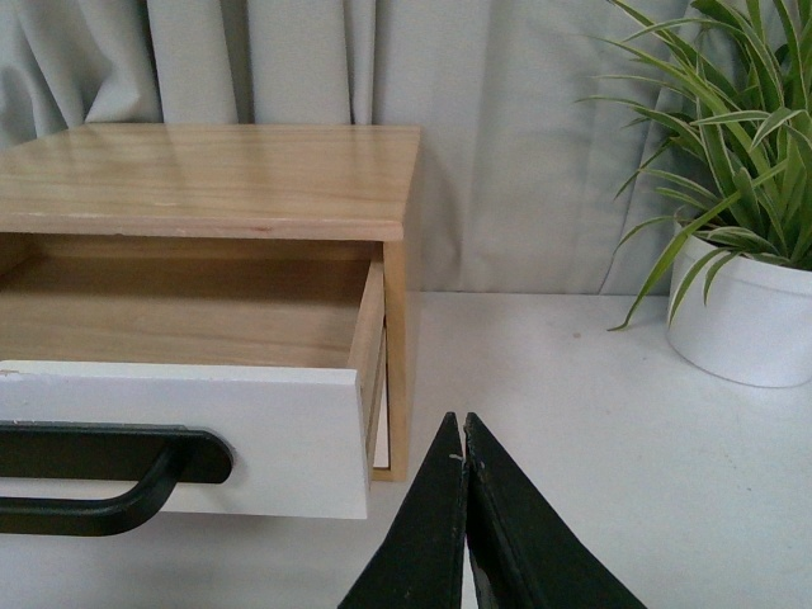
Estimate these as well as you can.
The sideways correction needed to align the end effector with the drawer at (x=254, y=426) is 6.5 centimeters left.
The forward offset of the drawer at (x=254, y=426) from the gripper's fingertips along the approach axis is 6.6 centimeters.
